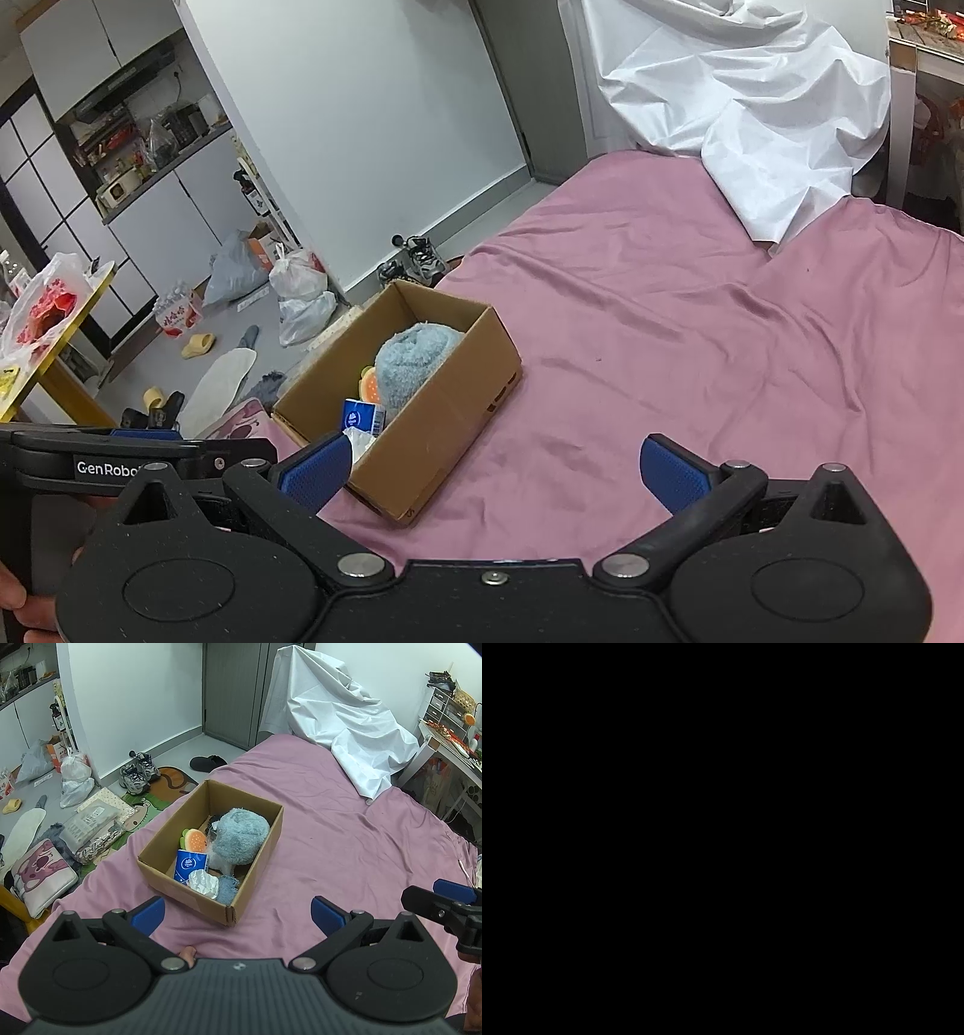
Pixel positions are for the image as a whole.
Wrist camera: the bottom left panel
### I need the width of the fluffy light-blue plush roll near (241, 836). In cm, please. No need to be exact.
About 7 cm.

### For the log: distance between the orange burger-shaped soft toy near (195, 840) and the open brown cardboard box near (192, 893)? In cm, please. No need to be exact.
roughly 13 cm

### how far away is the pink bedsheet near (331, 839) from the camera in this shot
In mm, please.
Close to 429 mm.

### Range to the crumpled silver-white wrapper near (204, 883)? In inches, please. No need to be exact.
Roughly 12 in from the viewpoint.

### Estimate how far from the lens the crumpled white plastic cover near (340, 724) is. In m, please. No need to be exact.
That's 0.69 m.

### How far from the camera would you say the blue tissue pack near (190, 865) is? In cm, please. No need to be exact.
The blue tissue pack near (190, 865) sits about 33 cm away.

